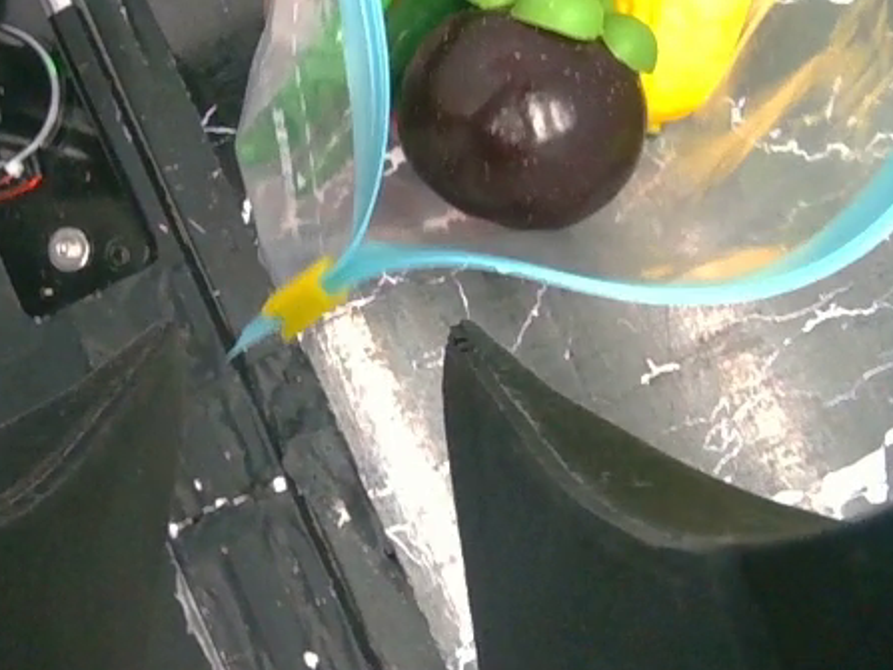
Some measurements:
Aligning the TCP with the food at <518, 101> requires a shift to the right.
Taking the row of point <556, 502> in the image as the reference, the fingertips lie above it.
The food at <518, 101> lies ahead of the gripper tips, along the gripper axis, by 0.068 meters.
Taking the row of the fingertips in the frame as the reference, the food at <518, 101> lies above it.
